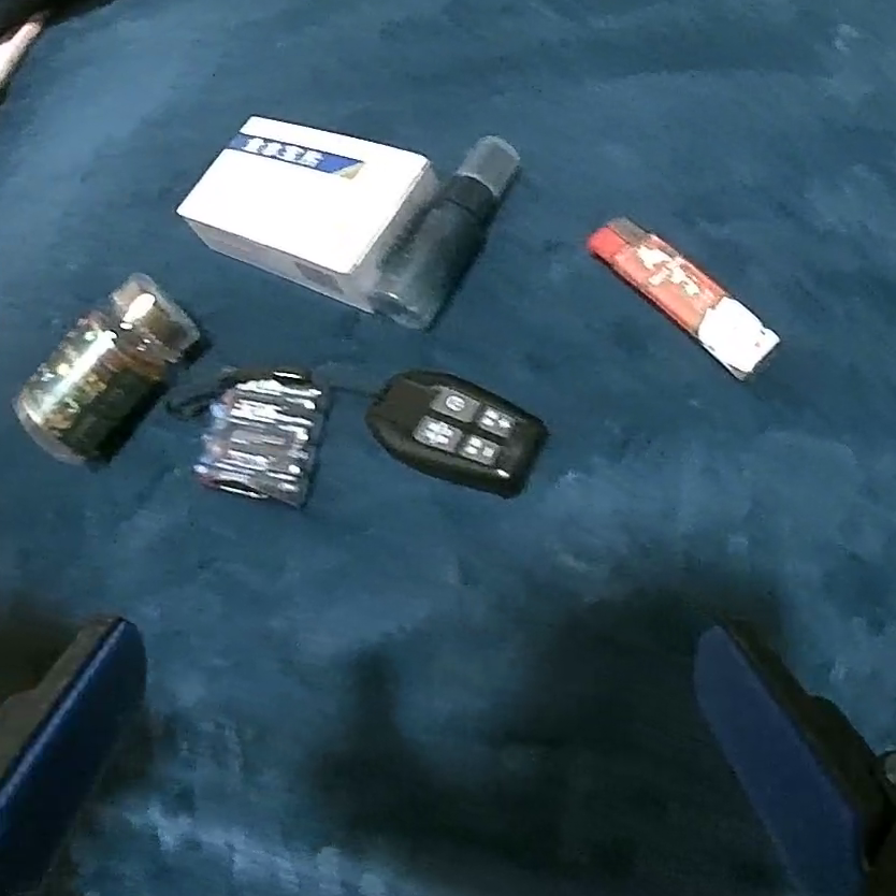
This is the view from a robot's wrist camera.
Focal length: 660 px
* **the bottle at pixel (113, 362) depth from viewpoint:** 26.0 centimetres
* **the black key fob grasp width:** 3.6 centimetres
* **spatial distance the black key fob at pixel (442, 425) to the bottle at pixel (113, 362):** 14.4 centimetres
